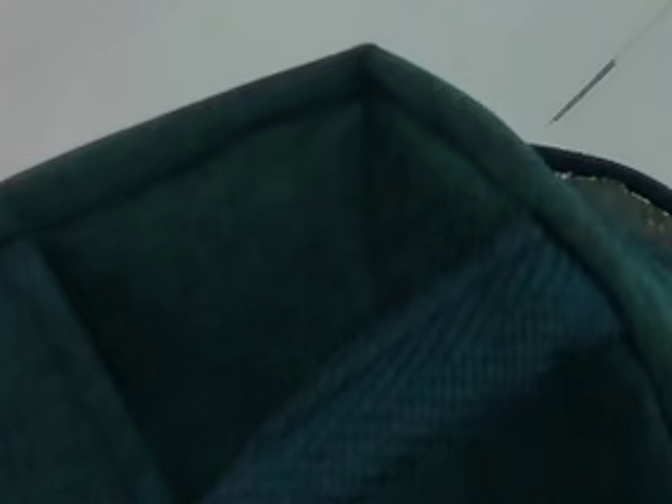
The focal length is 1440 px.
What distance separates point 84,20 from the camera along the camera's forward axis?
45.3cm

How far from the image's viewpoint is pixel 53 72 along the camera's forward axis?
18.42 inches

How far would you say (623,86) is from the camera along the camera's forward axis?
70.6cm

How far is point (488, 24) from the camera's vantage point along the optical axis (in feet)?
1.910

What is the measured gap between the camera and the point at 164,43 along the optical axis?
484 millimetres
